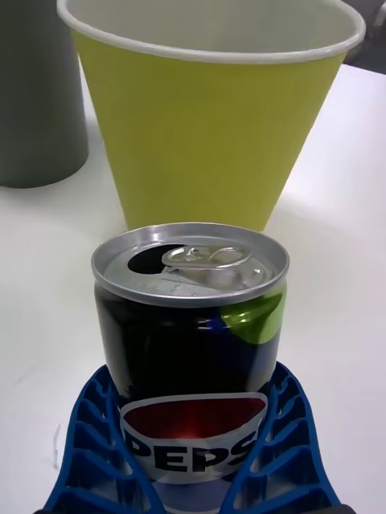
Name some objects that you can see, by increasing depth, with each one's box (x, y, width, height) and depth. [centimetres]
yellow paper cup: [59, 0, 306, 230]; 18.0 cm
dark gray cylinder: [0, 0, 88, 188]; 37.9 cm

